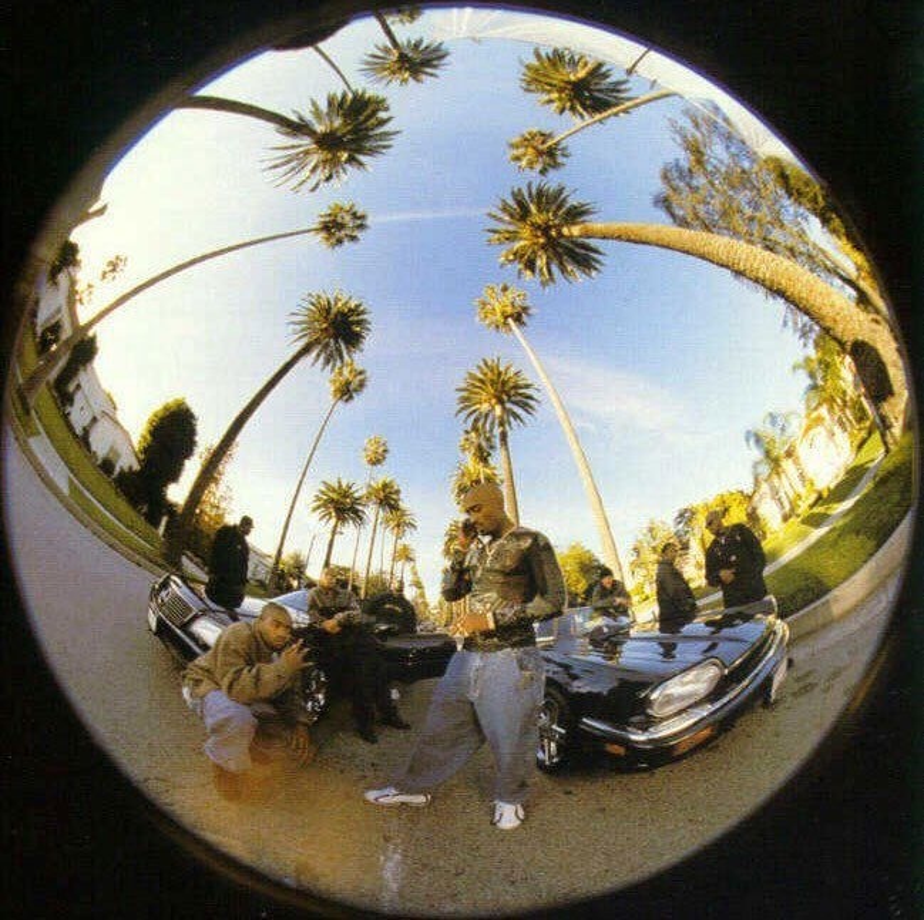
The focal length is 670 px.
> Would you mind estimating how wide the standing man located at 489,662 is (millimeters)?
433 mm
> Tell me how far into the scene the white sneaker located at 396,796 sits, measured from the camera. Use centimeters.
319.5 cm
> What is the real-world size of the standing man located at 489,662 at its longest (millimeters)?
1600 mm
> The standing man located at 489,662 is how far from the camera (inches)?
127.9 in
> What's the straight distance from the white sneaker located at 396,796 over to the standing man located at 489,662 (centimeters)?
76.4 cm
